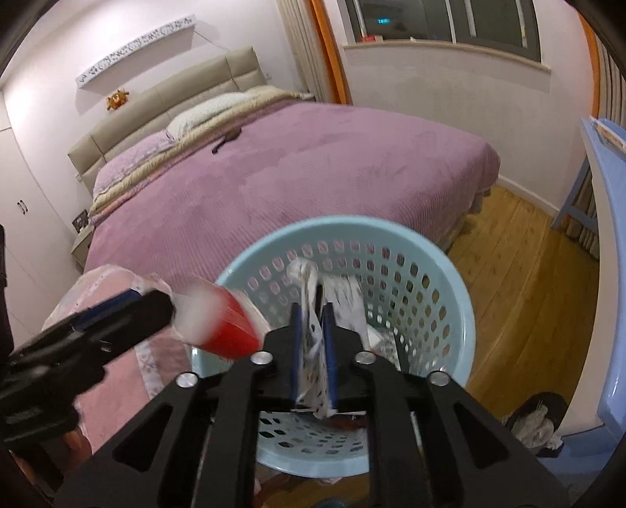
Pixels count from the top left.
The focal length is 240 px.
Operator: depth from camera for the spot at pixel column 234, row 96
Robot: Approximately 1424 mm.
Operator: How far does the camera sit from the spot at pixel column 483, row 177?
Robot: Approximately 762 mm.
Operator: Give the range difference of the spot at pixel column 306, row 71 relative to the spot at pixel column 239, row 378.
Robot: Approximately 1816 mm.
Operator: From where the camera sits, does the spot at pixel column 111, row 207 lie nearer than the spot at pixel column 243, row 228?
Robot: No.
